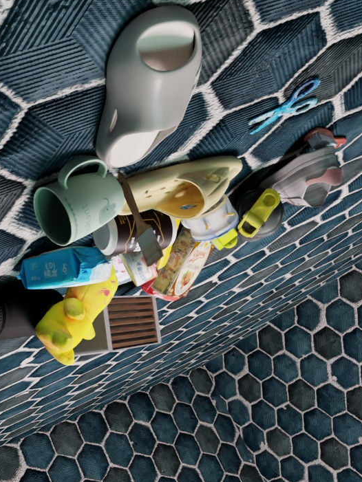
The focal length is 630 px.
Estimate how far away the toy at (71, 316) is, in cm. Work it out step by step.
Opposite edges: (114, 270), (48, 352)
Real size parallel to the image plane ≈ 19.0 cm
Size in pixels = √((114 - 48)² + (352 - 270)²) = 105 px
Depth = focal length × real size / size in pixels = 630 × 19.0 / 105 = 114.0 cm
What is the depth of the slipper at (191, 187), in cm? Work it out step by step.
Opposite edges: (132, 193), (242, 165)
Real size parallel to the image plane ≈ 18.4 cm
Size in pixels = √((242 - 132)² + (193 - 165)²) = 114 px
Depth = focal length × real size / size in pixels = 630 × 18.4 / 114 = 101.7 cm
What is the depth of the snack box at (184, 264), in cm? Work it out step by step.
Opposite edges: (188, 230), (153, 294)
Real size parallel to the image plane ≈ 15.3 cm
Size in pixels = √((188 - 153)² + (294 - 230)²) = 73 px
Depth = focal length × real size / size in pixels = 630 × 15.3 / 73 = 132.0 cm
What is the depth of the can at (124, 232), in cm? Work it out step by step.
Opposite edges: (92, 237), (176, 226)
Real size parallel to the image plane ≈ 14.0 cm
Size in pixels = √((176 - 92)² + (237 - 226)²) = 85 px
Depth = focal length × real size / size in pixels = 630 × 14.0 / 85 = 103.8 cm
